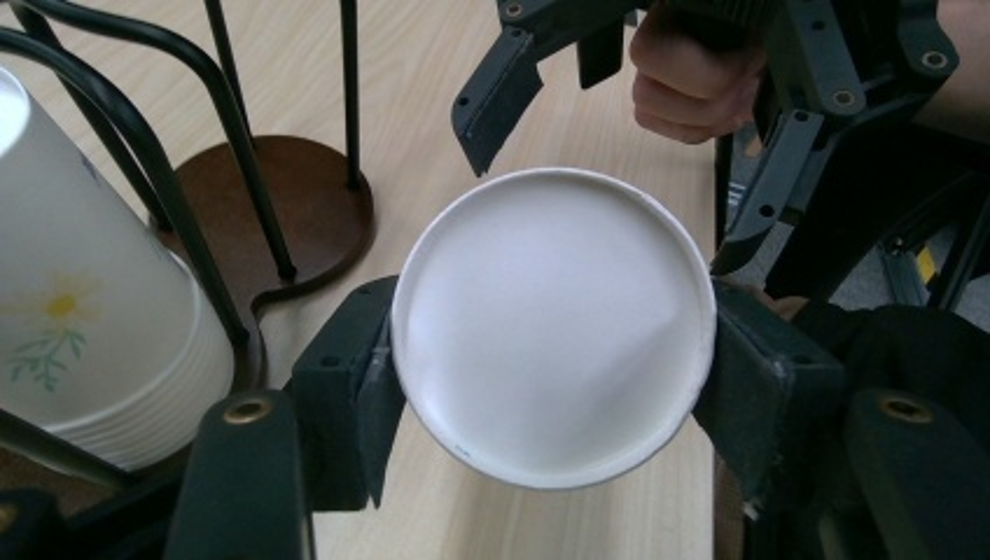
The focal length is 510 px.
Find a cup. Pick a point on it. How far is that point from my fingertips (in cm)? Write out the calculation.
Where the fingertips would meet: at (538, 313), depth: about 11.4 cm
Cup: at (554, 299), depth: about 8.6 cm
Forward = object depth - fingertip depth = 8.6 - 11.4 = -2.8 cm
Right of the fingertips: about 0.0 cm
Down from the fingertips: about -0.4 cm
Total distance = sqrt(forward^2 + right^2 + down^2) = sqrt((-2.8)^2 + 0.0^2 + (-0.4)^2) = 2.8 cm
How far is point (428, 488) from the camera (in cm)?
20.5
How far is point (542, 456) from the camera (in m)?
0.082
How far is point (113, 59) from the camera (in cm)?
31.9
